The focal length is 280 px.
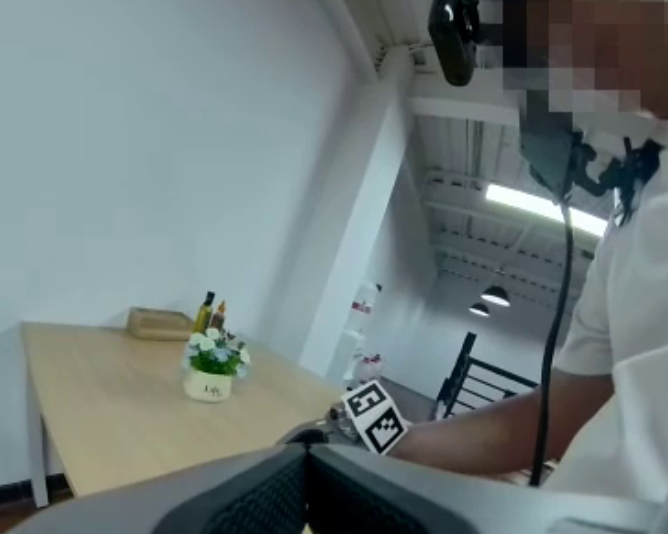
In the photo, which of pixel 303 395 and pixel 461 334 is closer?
pixel 303 395

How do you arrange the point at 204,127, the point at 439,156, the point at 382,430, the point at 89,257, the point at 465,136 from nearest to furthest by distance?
the point at 382,430, the point at 89,257, the point at 204,127, the point at 465,136, the point at 439,156

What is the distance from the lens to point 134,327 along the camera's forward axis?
78.0cm

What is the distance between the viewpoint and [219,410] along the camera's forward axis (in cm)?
58.3

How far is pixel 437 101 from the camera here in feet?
5.81

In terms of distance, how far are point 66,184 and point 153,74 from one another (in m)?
0.44

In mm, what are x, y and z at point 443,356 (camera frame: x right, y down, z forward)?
(1909, 1505, 4541)

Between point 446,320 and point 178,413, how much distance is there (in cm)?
481.0

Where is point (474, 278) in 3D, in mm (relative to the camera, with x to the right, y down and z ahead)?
(2428, 152, 4646)

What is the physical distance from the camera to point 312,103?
1.40 metres

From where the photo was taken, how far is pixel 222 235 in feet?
3.72

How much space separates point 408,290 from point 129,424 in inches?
160.20

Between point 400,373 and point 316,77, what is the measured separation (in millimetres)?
4638

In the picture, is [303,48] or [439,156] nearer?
[303,48]

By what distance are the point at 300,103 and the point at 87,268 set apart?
1.21m

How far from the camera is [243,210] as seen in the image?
119.4 cm

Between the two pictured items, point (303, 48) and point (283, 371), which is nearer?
point (283, 371)

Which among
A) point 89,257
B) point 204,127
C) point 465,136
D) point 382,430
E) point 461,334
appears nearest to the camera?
point 382,430

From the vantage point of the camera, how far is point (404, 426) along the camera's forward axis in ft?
1.20

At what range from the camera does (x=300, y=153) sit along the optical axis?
4.664 ft

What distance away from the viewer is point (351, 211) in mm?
1587

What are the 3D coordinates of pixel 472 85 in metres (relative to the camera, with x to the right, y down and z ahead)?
(0.951, -1.232, 1.676)

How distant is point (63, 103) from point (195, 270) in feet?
2.45
